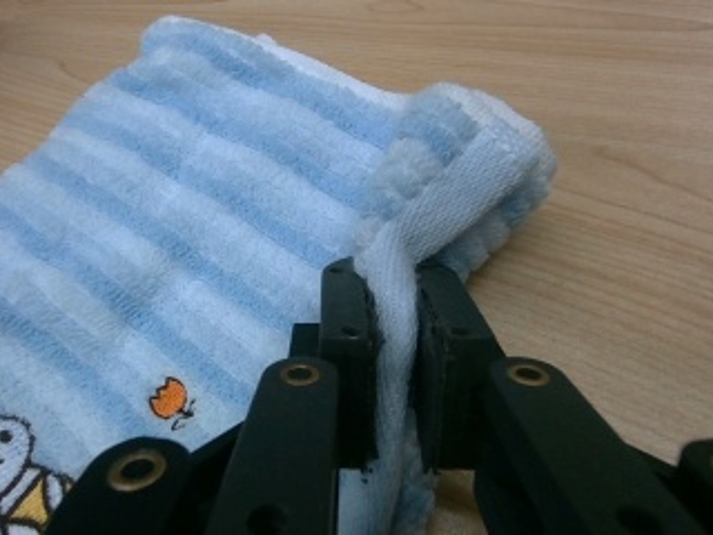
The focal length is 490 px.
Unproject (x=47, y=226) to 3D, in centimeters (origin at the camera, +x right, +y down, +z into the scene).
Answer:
(-8.1, -1.1, 12.5)

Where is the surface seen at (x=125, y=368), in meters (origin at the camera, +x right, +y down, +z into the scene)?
(-0.052, 0.023, 0.108)

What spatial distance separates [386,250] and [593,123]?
0.09 m

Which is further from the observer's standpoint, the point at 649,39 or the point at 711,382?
the point at 649,39

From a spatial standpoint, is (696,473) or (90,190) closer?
(696,473)

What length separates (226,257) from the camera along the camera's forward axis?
0.386ft

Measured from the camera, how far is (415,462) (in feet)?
0.26

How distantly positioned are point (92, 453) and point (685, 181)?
15.3 centimetres

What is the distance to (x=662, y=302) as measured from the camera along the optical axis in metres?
0.11

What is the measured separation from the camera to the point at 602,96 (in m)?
0.14

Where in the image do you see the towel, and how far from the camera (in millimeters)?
(206,224), 122 millimeters

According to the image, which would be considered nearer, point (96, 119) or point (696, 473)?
point (696, 473)

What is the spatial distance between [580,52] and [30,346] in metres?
0.17

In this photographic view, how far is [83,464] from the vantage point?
9.9 centimetres

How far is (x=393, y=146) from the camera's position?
0.10m

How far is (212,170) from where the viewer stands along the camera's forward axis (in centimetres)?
12.9

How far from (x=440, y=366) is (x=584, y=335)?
52mm

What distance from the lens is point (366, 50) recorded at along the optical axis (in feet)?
0.55
